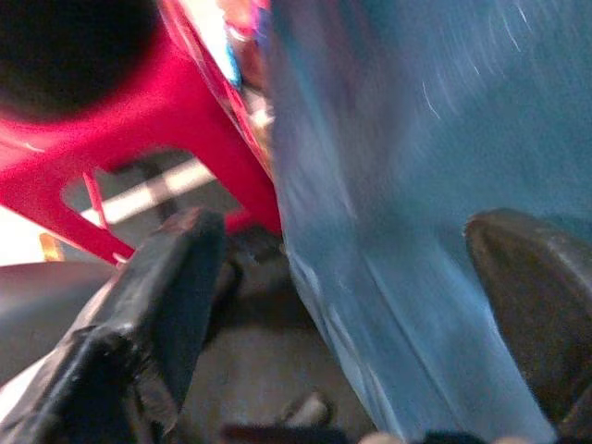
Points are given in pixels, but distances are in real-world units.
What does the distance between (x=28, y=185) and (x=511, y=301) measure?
16.69 inches

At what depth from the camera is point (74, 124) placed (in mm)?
332

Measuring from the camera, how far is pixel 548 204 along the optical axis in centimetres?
10.6

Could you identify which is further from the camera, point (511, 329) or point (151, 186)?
point (151, 186)

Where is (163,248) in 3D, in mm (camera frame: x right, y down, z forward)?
(-25, 6, 71)

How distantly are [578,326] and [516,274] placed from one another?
1.6 centimetres

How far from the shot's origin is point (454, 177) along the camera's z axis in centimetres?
10.8

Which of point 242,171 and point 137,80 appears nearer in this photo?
point 137,80

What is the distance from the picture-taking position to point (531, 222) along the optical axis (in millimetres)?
82

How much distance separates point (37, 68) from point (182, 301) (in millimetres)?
299

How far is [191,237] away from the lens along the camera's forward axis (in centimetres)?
7.7

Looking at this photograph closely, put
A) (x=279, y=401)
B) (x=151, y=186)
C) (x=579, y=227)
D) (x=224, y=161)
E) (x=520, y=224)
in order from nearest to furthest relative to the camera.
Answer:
(x=520, y=224) → (x=579, y=227) → (x=224, y=161) → (x=279, y=401) → (x=151, y=186)

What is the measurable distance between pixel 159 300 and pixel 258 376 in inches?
27.94

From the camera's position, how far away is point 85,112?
1.073 feet

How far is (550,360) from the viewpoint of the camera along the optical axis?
74 mm

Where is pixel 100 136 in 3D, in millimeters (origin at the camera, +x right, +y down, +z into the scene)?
(-178, -73, 339)

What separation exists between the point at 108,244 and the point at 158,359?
0.52 m

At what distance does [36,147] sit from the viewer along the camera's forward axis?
33.6 cm

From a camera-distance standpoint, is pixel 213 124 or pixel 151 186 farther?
pixel 151 186

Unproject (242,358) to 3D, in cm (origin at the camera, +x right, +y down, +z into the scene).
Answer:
(-10.3, 27.5, 72.5)

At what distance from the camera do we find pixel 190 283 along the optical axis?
0.07m

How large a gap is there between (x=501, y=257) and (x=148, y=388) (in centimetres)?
7.7

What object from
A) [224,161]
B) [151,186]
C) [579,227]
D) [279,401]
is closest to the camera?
[579,227]
